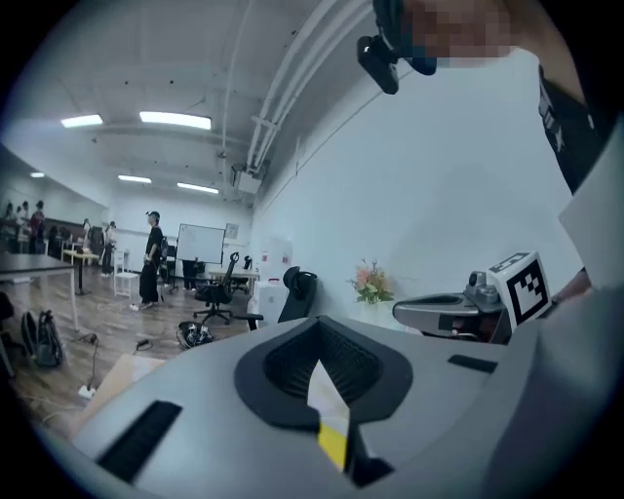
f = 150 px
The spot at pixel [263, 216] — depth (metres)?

Approximately 3.07m

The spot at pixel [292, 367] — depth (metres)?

Approximately 0.07m

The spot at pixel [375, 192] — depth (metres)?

Approximately 0.66m

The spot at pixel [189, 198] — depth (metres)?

Approximately 3.72m

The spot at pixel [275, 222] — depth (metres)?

Approximately 2.21m

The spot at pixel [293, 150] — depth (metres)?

Approximately 1.88m

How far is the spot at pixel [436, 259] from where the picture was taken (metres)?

Approximately 0.40m

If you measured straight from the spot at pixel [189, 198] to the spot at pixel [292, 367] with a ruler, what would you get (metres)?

Approximately 5.57m

